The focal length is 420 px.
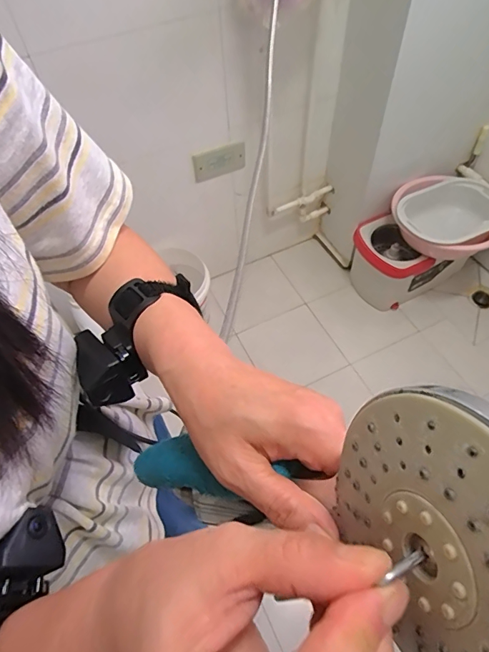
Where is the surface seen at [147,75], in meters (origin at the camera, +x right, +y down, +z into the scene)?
(-0.257, -0.664, 1.107)

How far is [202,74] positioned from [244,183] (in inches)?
15.78

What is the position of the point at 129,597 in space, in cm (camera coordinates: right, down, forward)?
(-4.1, 9.7, 15.0)

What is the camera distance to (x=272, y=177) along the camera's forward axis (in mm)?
1478

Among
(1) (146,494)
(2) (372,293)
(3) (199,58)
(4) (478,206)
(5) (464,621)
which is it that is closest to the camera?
(5) (464,621)

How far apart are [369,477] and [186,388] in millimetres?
106

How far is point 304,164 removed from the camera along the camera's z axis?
4.930 ft

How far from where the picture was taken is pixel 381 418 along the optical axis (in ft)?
0.484

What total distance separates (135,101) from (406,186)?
907 mm

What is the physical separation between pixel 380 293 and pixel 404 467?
1591mm

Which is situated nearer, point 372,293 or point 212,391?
point 212,391

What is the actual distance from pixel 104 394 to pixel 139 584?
15.0cm

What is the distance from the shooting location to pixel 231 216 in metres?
1.539

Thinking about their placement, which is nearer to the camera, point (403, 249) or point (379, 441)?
point (379, 441)

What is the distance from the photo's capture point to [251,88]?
1.195 m

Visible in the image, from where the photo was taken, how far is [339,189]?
1616 mm

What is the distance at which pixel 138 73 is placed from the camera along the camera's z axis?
1.099 metres

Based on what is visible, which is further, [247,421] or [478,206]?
[478,206]

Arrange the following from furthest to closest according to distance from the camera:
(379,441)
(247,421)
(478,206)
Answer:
(478,206) → (247,421) → (379,441)

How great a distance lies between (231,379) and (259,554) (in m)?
0.092

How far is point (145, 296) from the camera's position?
0.955 feet

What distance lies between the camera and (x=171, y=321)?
0.875 feet

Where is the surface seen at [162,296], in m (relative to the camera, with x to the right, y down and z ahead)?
(-0.057, -0.021, 0.290)
